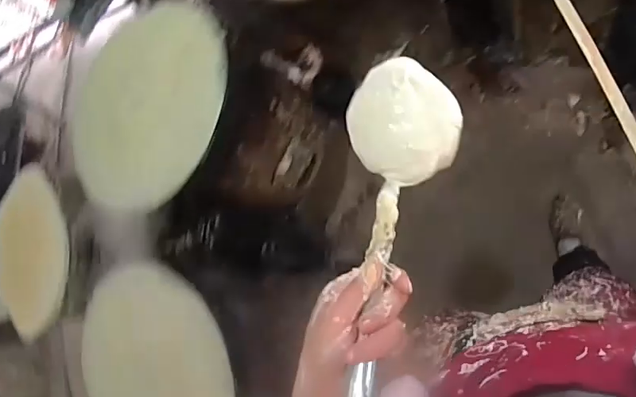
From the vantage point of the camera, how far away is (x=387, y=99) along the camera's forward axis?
0.436m

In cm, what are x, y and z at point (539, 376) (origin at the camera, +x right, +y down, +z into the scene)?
(13.0, 10.8, 26.0)

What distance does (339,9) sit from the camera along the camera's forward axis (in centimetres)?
84.0

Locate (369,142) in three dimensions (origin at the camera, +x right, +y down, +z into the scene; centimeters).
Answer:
(4.6, -5.1, 44.6)

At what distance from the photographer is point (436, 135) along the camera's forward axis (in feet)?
1.396

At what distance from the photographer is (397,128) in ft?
1.424

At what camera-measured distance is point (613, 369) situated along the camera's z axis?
254 mm

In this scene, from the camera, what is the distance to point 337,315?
365 millimetres

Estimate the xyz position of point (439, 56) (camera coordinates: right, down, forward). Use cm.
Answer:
(27.2, -33.7, 109.7)

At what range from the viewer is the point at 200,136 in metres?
0.775

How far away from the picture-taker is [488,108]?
141.4 centimetres

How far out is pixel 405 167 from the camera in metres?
0.434
